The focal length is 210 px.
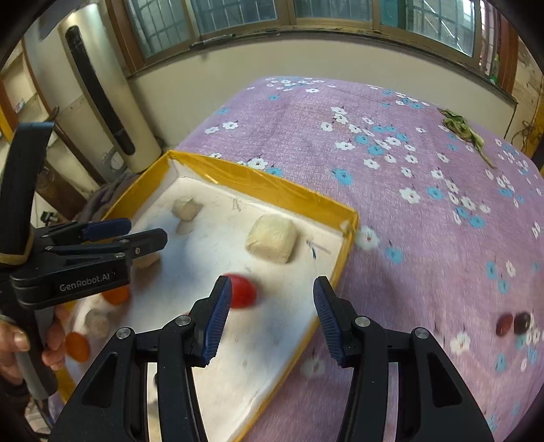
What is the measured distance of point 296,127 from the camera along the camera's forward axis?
292 millimetres

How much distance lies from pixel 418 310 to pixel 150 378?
0.792ft

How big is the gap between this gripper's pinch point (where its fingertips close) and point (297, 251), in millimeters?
60

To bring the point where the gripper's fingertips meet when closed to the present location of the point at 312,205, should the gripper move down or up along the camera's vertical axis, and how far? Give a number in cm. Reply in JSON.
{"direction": "up", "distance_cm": 5.5}

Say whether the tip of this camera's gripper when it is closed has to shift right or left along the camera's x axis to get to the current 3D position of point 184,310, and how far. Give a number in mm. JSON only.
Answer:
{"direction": "left", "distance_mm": 76}

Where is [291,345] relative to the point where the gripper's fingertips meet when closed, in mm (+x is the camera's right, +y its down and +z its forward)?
(15, 54, 11)

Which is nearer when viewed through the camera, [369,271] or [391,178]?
[369,271]

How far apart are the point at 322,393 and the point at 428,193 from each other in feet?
0.778

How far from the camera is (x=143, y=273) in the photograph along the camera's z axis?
184 millimetres

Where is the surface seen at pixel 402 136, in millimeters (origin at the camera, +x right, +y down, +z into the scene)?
(209, -142, 260)

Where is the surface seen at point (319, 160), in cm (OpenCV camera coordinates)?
(5.9, -7.9, 23.8)

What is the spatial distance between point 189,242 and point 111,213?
10.3 centimetres

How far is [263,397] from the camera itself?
0.118 metres

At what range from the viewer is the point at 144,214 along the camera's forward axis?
0.743 ft

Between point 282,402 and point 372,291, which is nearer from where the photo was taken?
point 282,402

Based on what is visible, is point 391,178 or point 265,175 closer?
point 265,175

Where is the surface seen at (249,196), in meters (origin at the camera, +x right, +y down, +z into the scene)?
(-0.021, -0.031, 0.213)

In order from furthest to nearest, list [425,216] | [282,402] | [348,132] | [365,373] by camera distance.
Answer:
[348,132] → [425,216] → [282,402] → [365,373]

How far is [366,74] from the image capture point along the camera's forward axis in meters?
0.763

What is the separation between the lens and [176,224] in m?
0.213

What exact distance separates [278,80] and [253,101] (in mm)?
138

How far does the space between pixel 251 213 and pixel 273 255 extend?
63 millimetres

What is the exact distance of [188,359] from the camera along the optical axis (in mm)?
61

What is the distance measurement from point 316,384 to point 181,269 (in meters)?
0.155

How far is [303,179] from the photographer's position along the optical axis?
0.757ft

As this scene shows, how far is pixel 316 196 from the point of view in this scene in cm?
16.5

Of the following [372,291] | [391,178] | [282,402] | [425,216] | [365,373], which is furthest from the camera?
[391,178]
